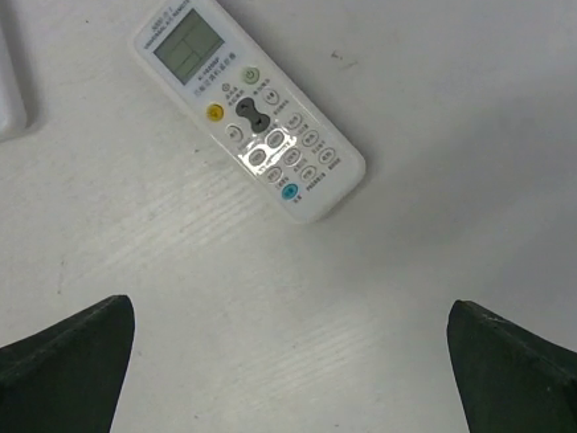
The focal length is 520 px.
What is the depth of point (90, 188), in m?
0.290
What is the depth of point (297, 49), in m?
0.265
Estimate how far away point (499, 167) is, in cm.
26.2
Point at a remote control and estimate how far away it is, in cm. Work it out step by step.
Position in the image: (197, 52)
Edge pixels: (157, 11), (338, 201)
Span in the image = √((338 - 157)² + (201 - 11)²) = 262 px
True span ≈ 12.9 cm
Distance from the camera = focal length × true span / span in the image = 520 × 12.9 / 262 = 25.6 cm
